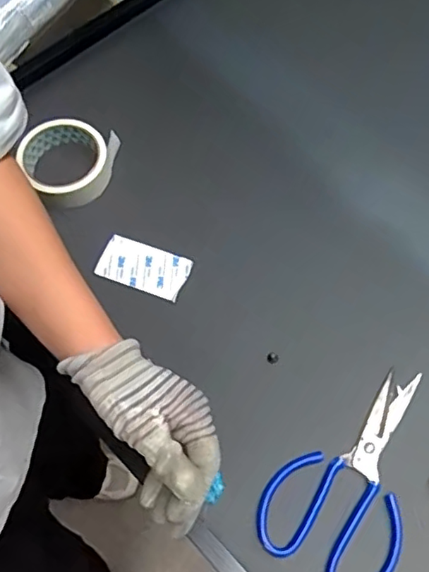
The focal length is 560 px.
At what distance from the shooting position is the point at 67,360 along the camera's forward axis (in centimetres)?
39.1

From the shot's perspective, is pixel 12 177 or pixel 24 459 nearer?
pixel 12 177

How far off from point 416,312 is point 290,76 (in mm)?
422

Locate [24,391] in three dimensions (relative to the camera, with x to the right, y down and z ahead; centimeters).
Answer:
(-19.0, 10.6, 56.7)

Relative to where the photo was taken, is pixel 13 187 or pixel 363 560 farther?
pixel 363 560

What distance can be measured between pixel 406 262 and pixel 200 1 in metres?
0.505

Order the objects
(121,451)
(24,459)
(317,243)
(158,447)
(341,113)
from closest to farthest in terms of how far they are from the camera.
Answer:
(158,447)
(121,451)
(24,459)
(317,243)
(341,113)

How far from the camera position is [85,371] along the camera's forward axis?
383 mm

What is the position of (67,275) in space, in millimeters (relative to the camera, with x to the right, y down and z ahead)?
(-106, -8, 409)

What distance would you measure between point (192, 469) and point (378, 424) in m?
0.203

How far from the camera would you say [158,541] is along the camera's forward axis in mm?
1288

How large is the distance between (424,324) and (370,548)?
0.251 m

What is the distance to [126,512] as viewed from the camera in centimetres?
130.1

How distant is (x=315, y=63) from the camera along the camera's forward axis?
2.773 ft

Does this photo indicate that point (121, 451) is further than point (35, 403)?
No

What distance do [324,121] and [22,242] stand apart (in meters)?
0.572

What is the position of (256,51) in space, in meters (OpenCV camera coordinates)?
(0.063, -0.351, 0.844)

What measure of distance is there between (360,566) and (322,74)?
667 millimetres

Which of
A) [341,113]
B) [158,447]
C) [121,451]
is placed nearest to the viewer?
[158,447]

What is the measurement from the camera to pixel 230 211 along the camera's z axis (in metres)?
0.743

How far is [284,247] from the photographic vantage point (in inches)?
28.08

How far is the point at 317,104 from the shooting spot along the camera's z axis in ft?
2.756

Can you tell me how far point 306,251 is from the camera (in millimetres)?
701
